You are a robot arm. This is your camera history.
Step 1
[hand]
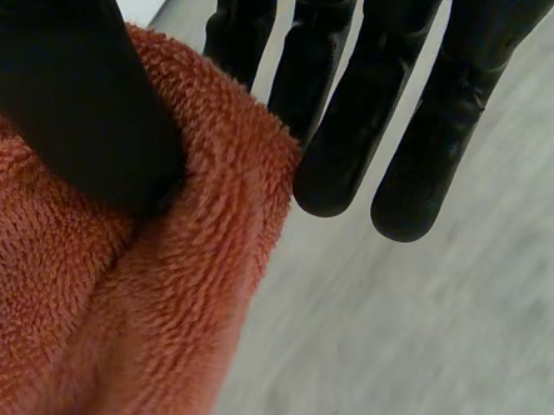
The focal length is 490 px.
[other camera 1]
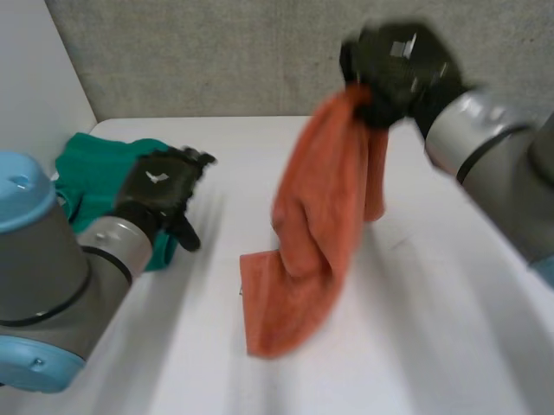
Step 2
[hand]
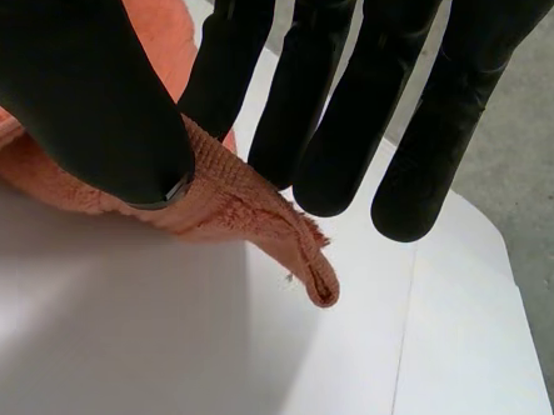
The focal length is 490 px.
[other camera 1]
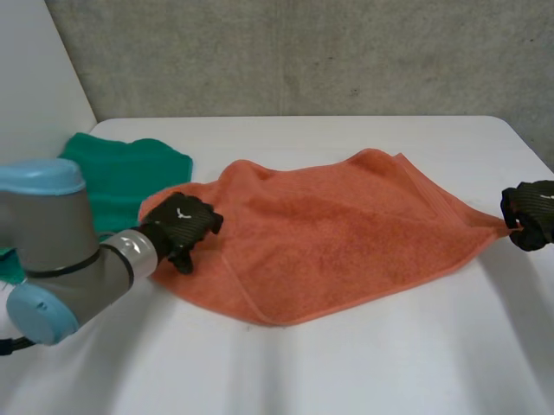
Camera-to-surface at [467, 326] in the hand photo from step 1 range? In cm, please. Roughly 59 centimetres from the viewpoint.
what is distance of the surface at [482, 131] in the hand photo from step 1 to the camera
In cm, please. About 64 centimetres.
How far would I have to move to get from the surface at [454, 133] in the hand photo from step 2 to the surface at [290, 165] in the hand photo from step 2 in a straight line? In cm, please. Best guess: 4 centimetres.
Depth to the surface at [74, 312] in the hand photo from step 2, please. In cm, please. About 18 centimetres.
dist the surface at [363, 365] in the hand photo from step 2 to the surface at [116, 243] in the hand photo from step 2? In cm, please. The distance is about 14 centimetres.
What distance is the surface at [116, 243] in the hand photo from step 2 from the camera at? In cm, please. Roughly 22 centimetres from the viewpoint.
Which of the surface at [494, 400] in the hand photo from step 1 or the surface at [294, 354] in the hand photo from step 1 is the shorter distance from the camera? The surface at [494, 400] in the hand photo from step 1 sits closer.
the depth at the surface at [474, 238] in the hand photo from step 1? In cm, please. Maybe 61 centimetres.
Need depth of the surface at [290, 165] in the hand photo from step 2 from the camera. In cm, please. Roughly 14 centimetres from the viewpoint.
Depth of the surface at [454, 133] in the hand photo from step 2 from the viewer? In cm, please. I'd say 12 centimetres.
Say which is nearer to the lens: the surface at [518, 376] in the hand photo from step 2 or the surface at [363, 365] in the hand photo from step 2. Going with the surface at [363, 365] in the hand photo from step 2.
